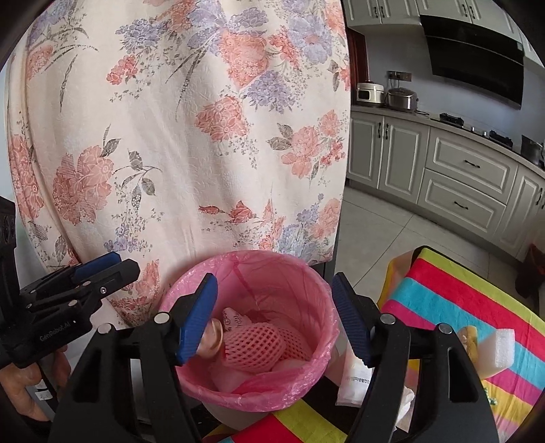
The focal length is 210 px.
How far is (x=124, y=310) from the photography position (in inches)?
10.28

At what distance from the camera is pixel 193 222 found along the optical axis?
33.9 cm

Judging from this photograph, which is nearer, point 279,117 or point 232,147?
point 232,147

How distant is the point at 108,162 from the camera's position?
192 mm

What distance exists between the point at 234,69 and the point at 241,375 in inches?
18.33

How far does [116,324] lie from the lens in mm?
246

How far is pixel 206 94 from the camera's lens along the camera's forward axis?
0.23m

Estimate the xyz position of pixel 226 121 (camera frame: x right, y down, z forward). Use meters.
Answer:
(-0.066, -0.146, 0.265)

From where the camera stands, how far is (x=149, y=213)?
11.12 inches

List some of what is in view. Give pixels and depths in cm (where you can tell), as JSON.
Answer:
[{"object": "striped cloth", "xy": [460, 300]}, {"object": "white foam block", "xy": [504, 348]}, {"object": "white packet", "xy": [354, 378], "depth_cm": 19.1}, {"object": "bin", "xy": [307, 388], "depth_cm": 16.8}, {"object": "pink foam net", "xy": [252, 344]}]

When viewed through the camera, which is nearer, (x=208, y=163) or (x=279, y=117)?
(x=208, y=163)

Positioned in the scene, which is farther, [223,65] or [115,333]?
[223,65]

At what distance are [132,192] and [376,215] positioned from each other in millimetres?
1661

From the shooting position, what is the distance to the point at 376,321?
0.243 feet

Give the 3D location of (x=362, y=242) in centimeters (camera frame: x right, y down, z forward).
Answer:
(59.7, 12.0, 132.4)

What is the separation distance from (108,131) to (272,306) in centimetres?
41.2

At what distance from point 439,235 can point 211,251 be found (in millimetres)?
1640

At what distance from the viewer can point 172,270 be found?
0.34m
